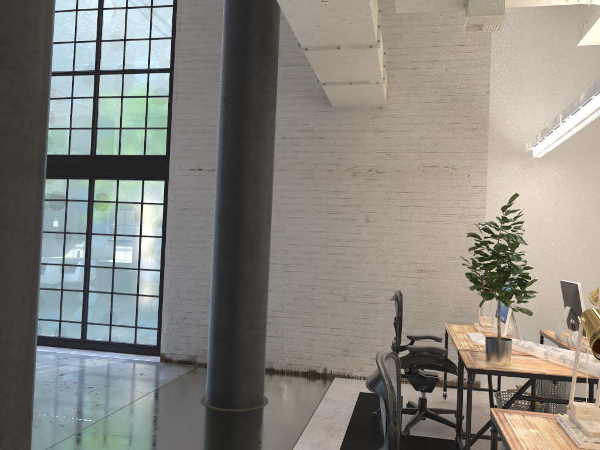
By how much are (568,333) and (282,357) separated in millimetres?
2915

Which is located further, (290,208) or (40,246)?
(290,208)

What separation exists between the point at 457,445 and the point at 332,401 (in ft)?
4.87

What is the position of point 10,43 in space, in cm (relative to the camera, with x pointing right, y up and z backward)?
(-92, 60, -165)

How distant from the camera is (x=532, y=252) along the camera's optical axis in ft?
17.6

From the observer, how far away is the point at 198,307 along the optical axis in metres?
6.09

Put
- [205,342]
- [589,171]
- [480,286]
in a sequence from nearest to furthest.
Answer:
[480,286], [589,171], [205,342]

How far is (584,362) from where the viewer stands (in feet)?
10.0

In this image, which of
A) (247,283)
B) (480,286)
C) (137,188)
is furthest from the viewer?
(137,188)

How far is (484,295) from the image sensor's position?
3206 mm

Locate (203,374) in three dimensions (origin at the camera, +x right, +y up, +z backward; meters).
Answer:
(-1.05, -1.54, -5.63)

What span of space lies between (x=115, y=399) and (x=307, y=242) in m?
2.52

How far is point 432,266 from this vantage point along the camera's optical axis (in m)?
5.56

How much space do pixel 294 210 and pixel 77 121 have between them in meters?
3.28

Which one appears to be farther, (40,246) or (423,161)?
(423,161)

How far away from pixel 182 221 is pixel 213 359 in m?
2.12

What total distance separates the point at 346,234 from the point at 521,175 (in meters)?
1.92

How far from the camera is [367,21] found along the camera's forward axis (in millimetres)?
3606

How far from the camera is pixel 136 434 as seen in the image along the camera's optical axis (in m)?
3.82

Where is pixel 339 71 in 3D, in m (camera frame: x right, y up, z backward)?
(0.35, 1.44, -4.62)

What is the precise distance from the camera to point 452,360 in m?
5.49

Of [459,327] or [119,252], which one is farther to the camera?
[119,252]

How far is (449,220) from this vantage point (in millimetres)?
5541
